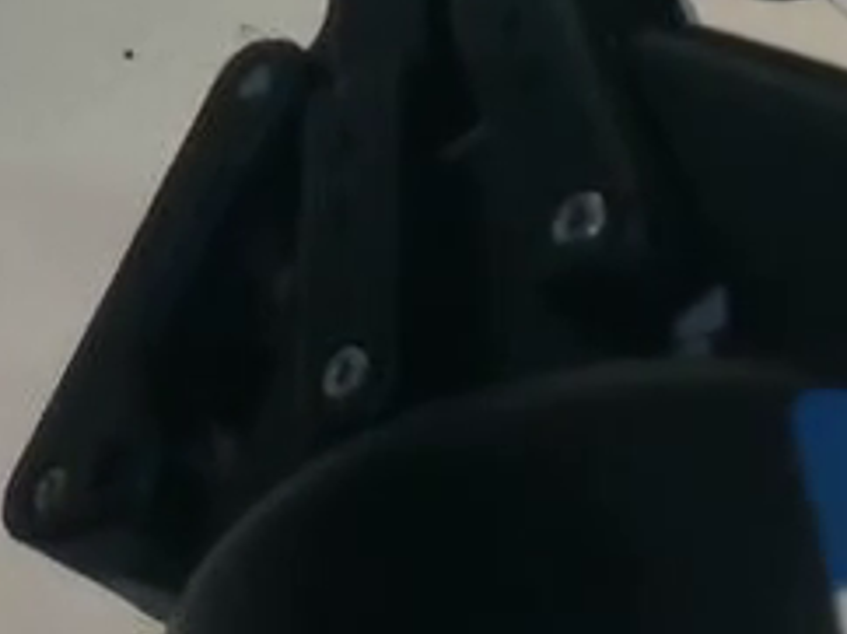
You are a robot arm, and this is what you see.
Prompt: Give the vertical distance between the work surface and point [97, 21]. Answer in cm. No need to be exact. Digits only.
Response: 0

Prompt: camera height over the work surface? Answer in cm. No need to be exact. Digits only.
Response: 50

